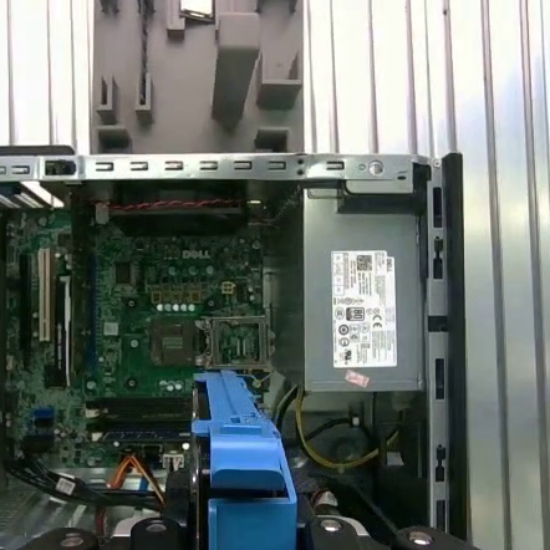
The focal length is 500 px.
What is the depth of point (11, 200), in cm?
42.8
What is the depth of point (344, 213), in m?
0.329
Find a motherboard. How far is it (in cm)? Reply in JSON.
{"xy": [118, 314], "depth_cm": 46.6}
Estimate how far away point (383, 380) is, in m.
0.327
